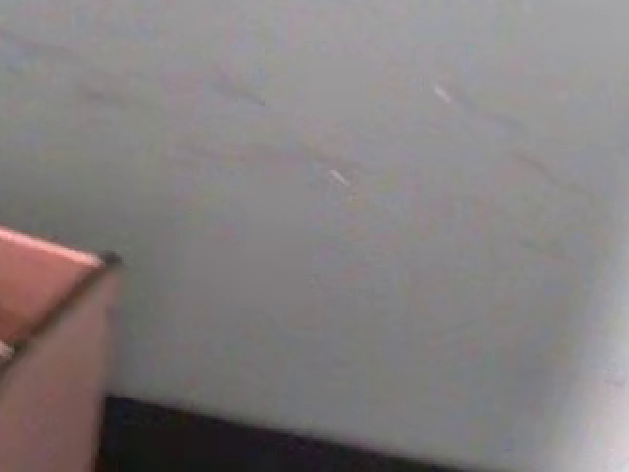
If I'm looking through this camera, how far away is the spot at (72, 70)?
(a) 361 mm
(b) 641 mm
a
what is distance of the spot at (498, 192) to the camera
(a) 701 mm
(b) 202 mm
(c) 377 mm
c
Camera-to-spot at (527, 339) range?
(a) 291 mm
(b) 408 mm
b
which is deeper the spot at (473, 467) or the spot at (111, 103)
(a) the spot at (111, 103)
(b) the spot at (473, 467)
b
